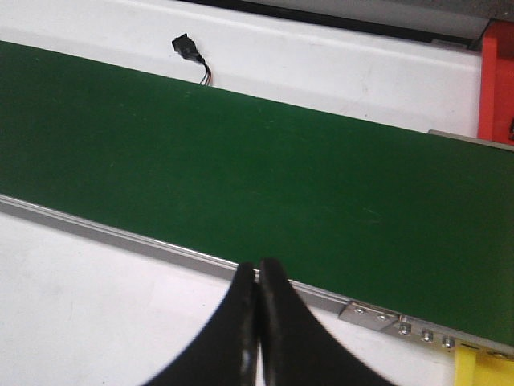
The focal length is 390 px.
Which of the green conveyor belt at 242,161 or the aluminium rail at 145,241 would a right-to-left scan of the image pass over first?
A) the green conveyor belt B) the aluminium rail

A

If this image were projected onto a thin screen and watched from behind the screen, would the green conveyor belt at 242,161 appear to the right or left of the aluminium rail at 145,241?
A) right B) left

B

